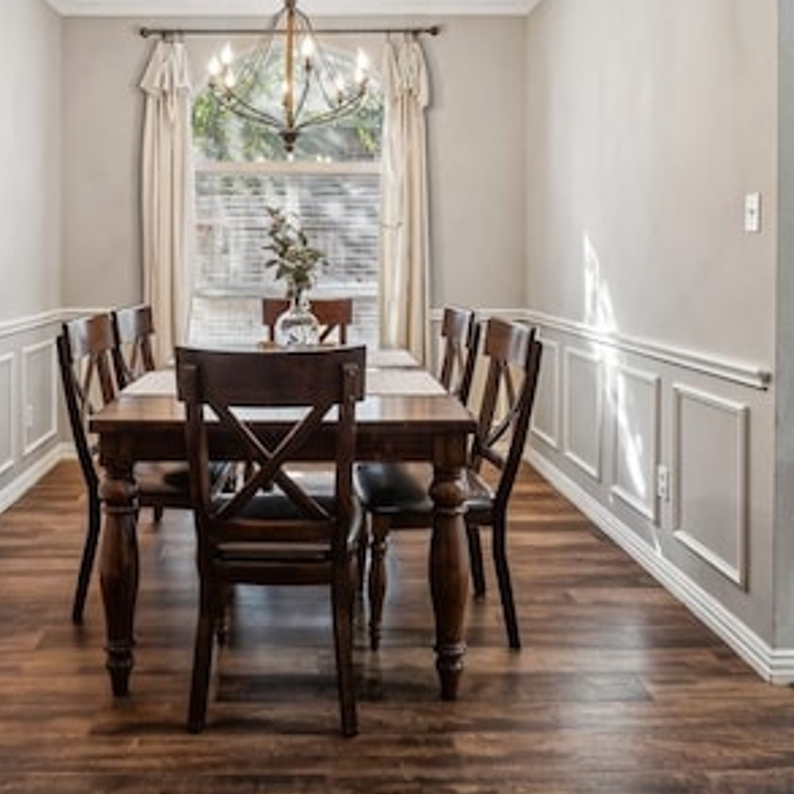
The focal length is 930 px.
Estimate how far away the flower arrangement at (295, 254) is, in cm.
327.9
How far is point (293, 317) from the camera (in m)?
3.381
